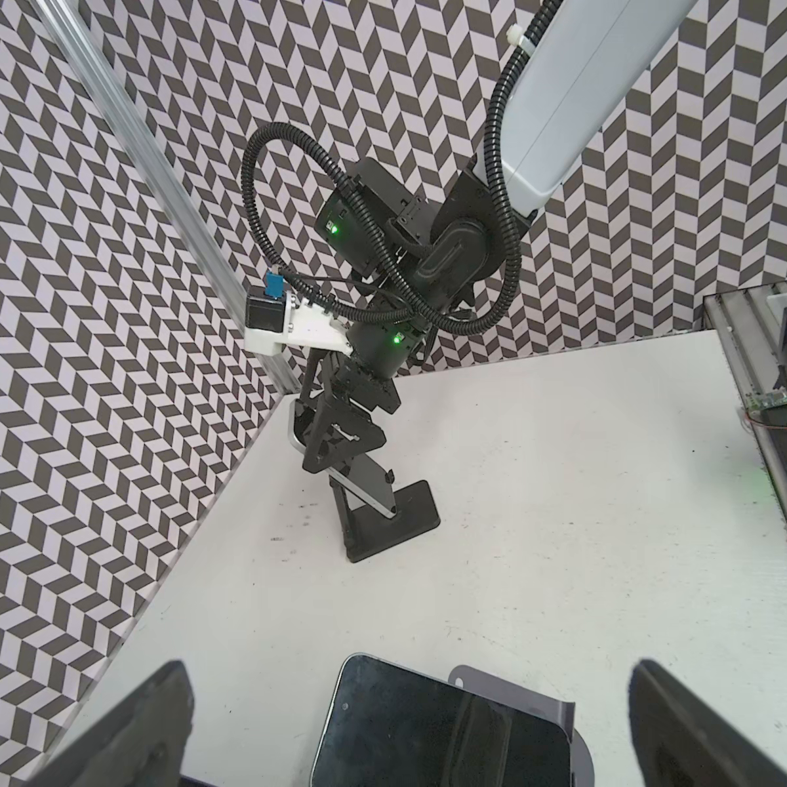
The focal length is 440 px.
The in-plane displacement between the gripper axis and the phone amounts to 0.5cm right and 16.7cm down.
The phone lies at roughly 25.1cm from the camera.
